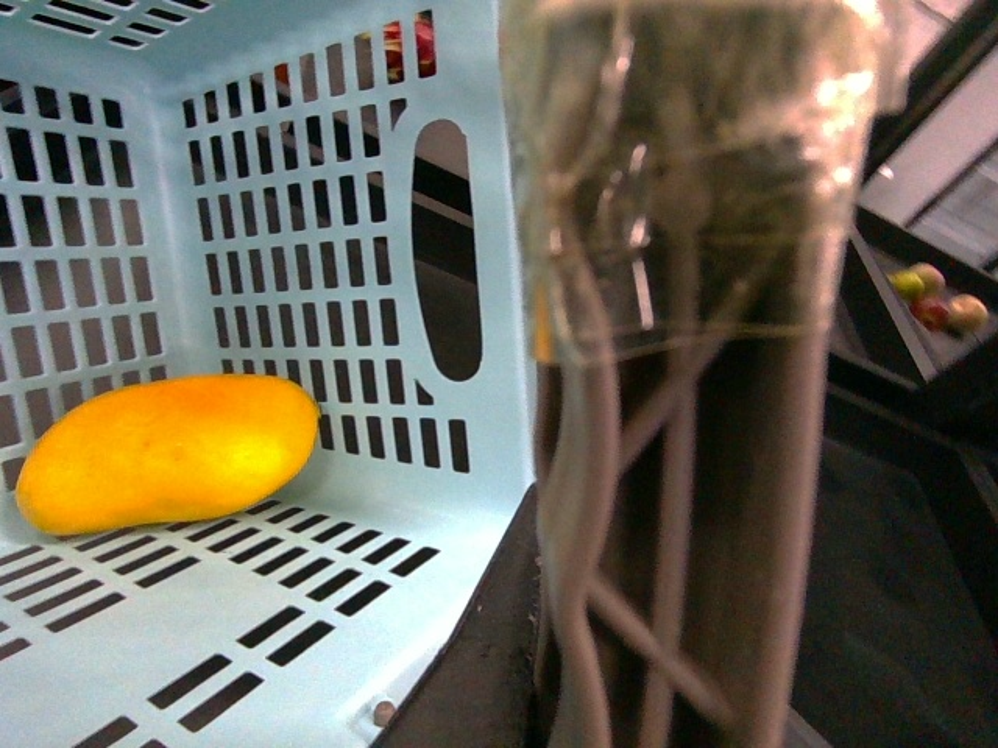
The yellow mango at pixel (164, 452) measures 65 mm across.
